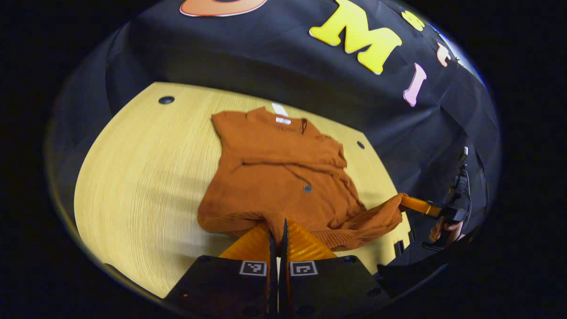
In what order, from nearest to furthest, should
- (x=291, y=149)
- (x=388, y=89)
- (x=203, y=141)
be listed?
(x=203, y=141)
(x=291, y=149)
(x=388, y=89)

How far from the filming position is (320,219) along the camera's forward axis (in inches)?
11.57

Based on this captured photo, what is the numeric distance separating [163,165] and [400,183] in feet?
4.021

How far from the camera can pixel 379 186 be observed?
523 millimetres

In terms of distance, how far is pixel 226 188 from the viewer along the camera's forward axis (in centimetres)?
26.3

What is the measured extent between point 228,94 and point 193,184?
423 millimetres

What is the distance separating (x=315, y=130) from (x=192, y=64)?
523 millimetres

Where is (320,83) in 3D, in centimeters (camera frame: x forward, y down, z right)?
(48.9, -32.1, 14.0)

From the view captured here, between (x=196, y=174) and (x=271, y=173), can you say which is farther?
(x=271, y=173)

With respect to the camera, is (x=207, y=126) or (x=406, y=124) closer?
(x=207, y=126)

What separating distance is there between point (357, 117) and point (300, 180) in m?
0.543

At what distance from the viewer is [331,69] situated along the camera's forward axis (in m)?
0.430

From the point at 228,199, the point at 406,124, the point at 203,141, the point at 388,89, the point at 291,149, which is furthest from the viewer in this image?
the point at 406,124

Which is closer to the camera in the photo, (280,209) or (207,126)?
(280,209)

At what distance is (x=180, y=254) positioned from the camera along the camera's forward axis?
0.150 m

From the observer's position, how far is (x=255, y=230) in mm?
111

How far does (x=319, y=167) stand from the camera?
0.393m

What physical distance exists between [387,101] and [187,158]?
0.823 metres

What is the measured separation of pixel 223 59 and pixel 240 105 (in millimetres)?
205

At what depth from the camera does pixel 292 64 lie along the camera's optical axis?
408 millimetres

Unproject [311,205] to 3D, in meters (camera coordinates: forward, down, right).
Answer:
(0.311, 0.113, 0.061)

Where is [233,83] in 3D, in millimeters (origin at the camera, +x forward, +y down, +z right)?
(464, -314, -180)

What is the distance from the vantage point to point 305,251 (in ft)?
0.271
